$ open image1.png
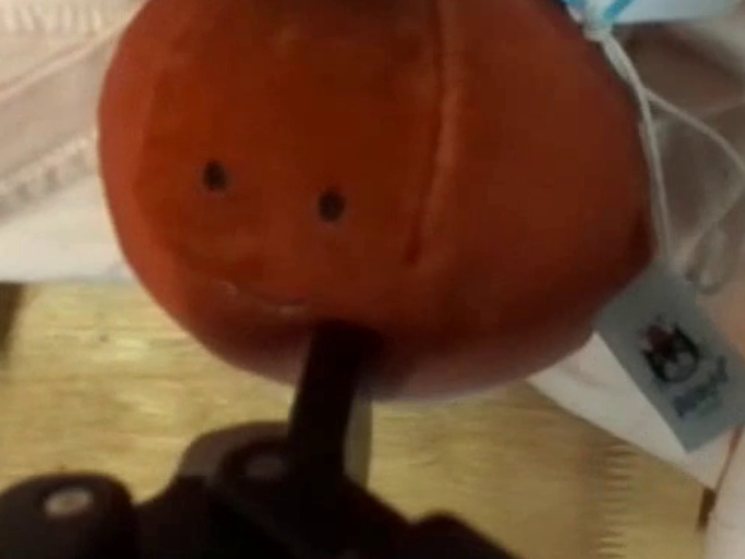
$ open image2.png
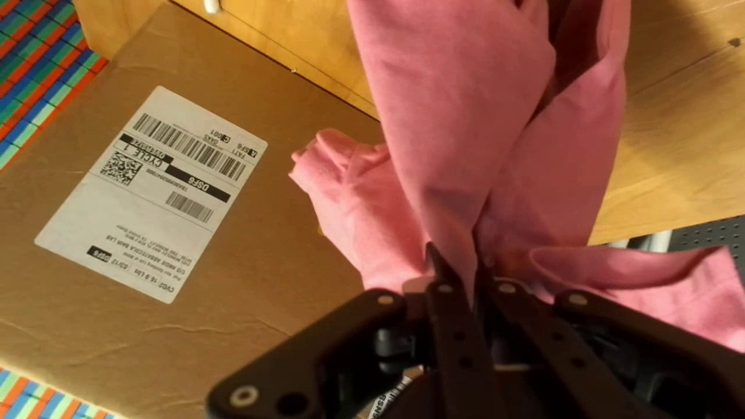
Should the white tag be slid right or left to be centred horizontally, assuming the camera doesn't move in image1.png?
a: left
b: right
a
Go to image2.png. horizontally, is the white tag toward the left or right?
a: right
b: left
b
